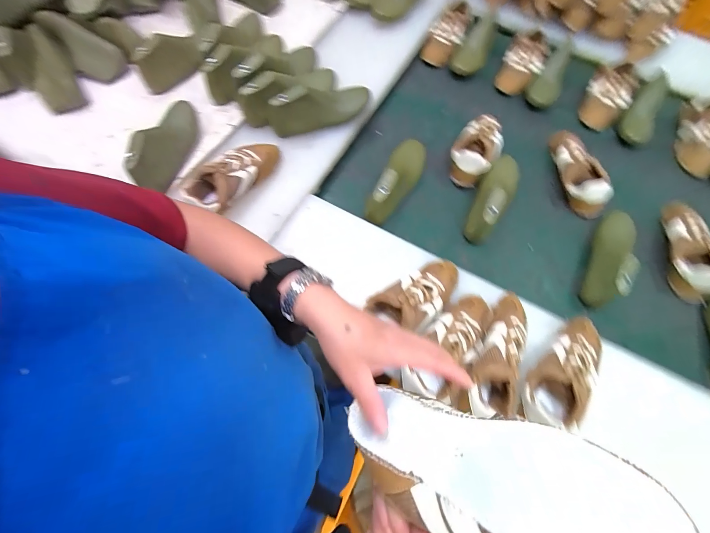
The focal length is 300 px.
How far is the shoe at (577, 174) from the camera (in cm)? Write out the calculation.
Opposite edges: (565, 130), (596, 217)
Real size across the view: about 22.2 cm
Size in pixels = sqrt((596 - 565)^2 + (217 - 130)^2) = 92 px
Depth = focal length * real size / size in pixels = 300 * 22.2 / 92 = 72.4 cm
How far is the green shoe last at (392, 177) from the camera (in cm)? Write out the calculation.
Opposite edges: (418, 141), (375, 224)
Real size across the view: about 20.8 cm
Size in pixels = sqrt((418 - 375)^2 + (224 - 141)^2) = 93 px
Depth = focal length * real size / size in pixels = 300 * 20.8 / 93 = 67.1 cm
